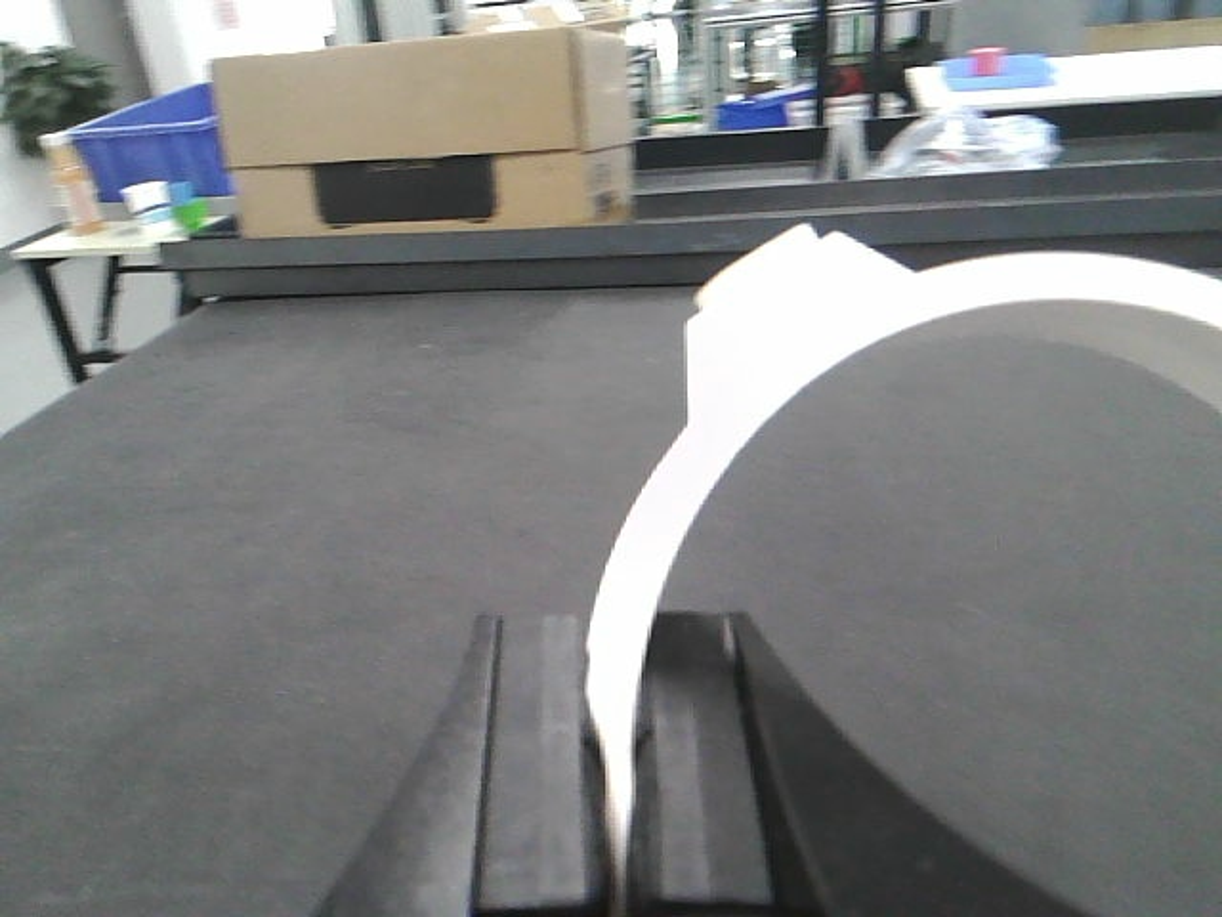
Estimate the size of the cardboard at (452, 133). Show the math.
Physical size ≈ 51.8 cm
Opposite edges: (225, 151), (630, 119)
Size in pixels = sqrt((630 - 225)^2 + (151 - 119)^2) = 406 px
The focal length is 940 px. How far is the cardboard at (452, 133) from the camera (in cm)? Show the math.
Distance from the camera = focal length * physical size / size in pixels = 940 * 51.8 / 406 = 119.9 cm
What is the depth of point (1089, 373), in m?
0.81
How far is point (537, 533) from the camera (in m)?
0.69
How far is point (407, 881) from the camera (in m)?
0.08
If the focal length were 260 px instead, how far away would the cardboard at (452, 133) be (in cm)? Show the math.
Distance from the camera = focal length * physical size / size in pixels = 260 * 51.8 / 406 = 33.2 cm
